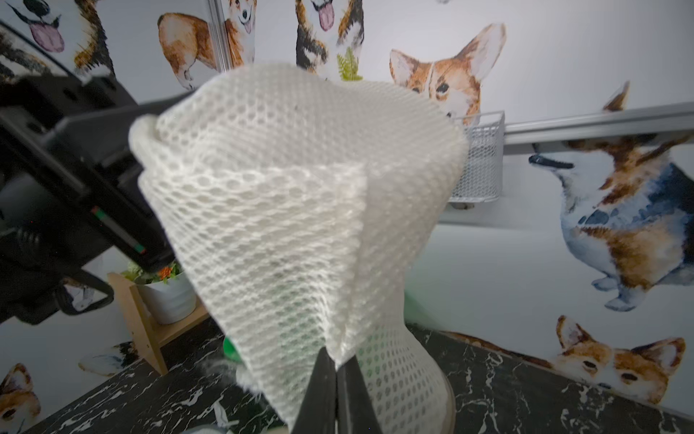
In this picture, how far from the camera is pixel column 113, row 83? (in mm) Answer in a sentence.
The distance between the camera and pixel column 113, row 83 comes out to 149 mm.
Please tell me the depth of pixel column 237, row 131 as seen from the camera. (in mm) Use a full sentence.
Relative to the camera, pixel column 237, row 131 sits at a depth of 75 mm.
camera to pixel column 560, row 168 distance pls
(in mm) Use a full sentence.
Pixel column 560, row 168 appears at a camera distance of 409 mm.
Calculate the distance from pixel column 560, row 168 to pixel column 536, row 393. (in mm) Use a full sentence.
The real-world distance between pixel column 560, row 168 and pixel column 536, row 393 is approximately 371 mm.
Say which is nearer to the lens: pixel column 234, row 207 or pixel column 536, row 393. Use a full sentence.
From the camera's viewpoint, the closer of pixel column 234, row 207 and pixel column 536, row 393 is pixel column 234, row 207.
How far do you reckon pixel column 234, row 207 is from pixel column 496, row 95? (in mm) Use a full sentence.
From pixel column 234, row 207 to pixel column 496, row 95 it is 514 mm.
